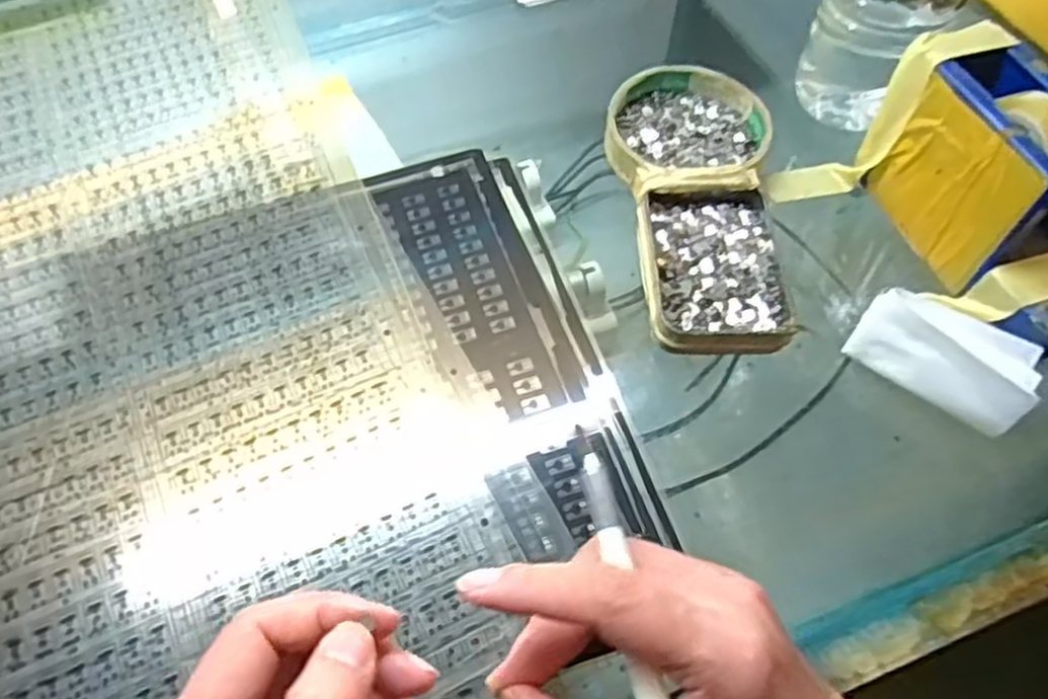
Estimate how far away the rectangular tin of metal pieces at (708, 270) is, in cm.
37.3
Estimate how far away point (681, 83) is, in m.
0.407
